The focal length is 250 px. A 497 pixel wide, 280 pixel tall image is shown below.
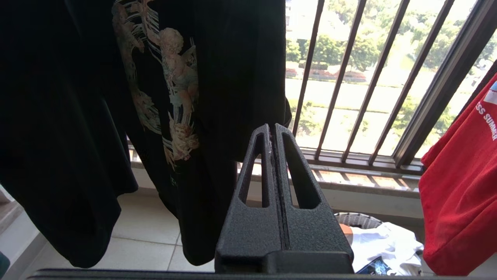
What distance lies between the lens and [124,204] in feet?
4.444
